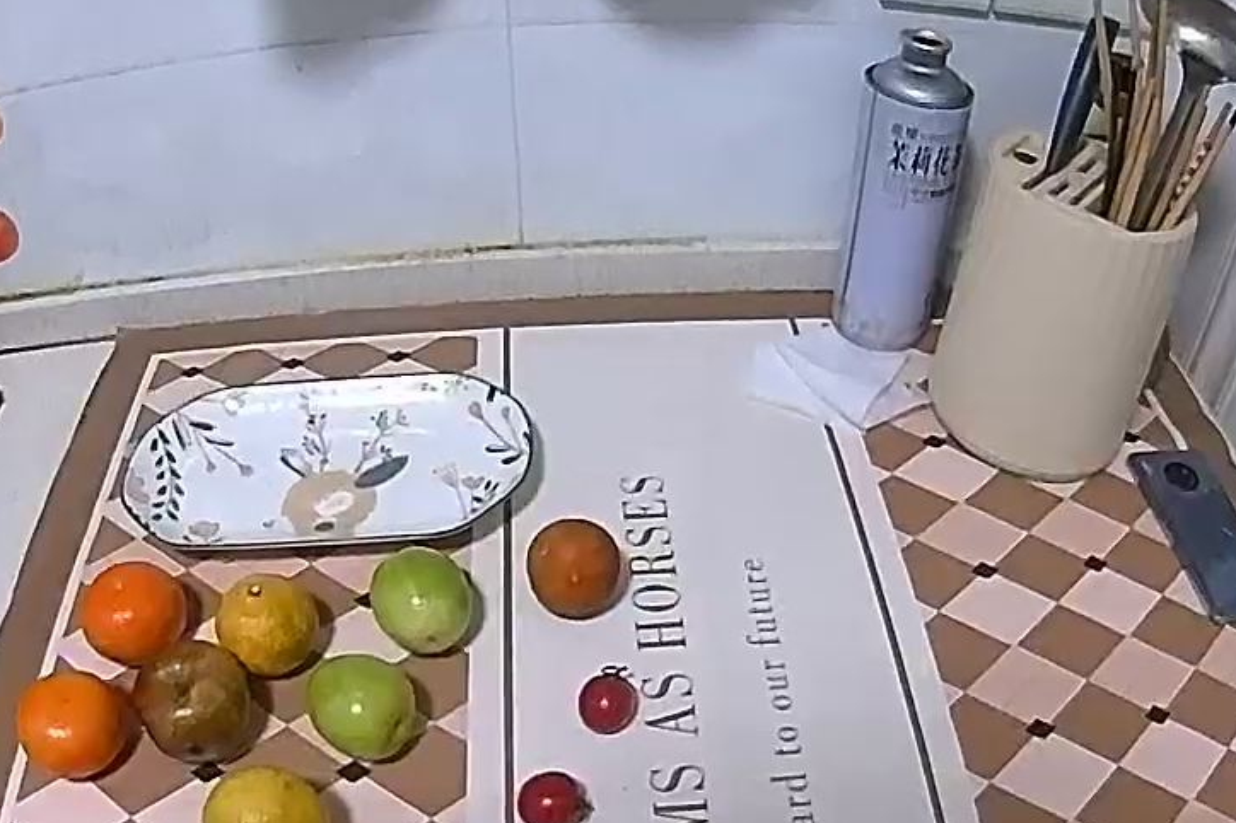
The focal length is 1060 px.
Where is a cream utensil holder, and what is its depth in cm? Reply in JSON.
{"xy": [1061, 344], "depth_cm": 59.7}
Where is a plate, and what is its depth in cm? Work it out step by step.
Location: (335, 466)
Edges: (121, 474), (535, 450)
Size in the image = sqrt((535 - 121)^2 + (474 - 450)^2) = 415 px
Actual size ≈ 28.3 cm
Depth = focal length * actual size / size in the image = 1060 * 28.3 / 415 = 72.3 cm
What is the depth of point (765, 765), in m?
0.540
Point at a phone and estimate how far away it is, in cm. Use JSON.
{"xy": [1206, 535], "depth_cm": 62.1}
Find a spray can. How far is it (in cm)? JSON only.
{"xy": [898, 190], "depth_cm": 67.4}
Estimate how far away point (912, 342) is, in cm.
77.1
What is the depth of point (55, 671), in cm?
60.2
